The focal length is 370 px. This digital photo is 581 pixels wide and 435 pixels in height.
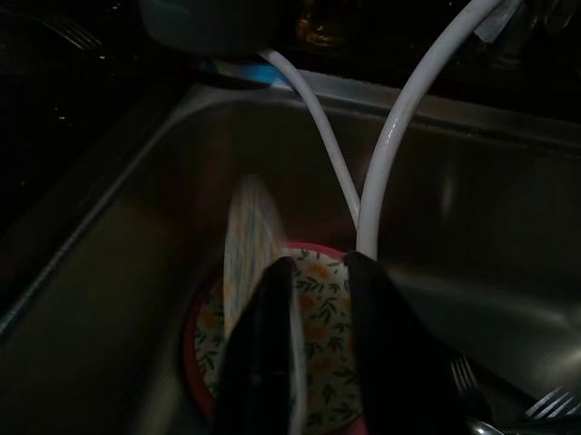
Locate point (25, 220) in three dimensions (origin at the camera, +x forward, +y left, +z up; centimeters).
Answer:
(17.1, 12.4, -0.5)

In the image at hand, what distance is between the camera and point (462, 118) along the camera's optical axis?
0.31 metres

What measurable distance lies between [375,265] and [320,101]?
248mm

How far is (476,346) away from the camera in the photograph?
38.4 cm

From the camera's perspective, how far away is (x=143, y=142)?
256mm

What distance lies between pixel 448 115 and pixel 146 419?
363 millimetres

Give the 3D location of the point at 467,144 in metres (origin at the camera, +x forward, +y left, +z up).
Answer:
(0.314, -0.153, 0.057)

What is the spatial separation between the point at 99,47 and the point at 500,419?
1.564ft

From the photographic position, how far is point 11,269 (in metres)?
0.16

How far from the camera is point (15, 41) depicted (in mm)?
267

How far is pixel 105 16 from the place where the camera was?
1.035 feet

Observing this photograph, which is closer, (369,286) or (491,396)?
(369,286)

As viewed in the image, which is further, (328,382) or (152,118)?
(328,382)

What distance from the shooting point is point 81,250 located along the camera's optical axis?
8.00 inches

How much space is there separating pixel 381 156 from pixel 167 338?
26.6 centimetres

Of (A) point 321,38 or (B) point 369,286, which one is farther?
(A) point 321,38

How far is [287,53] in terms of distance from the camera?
32.1 cm
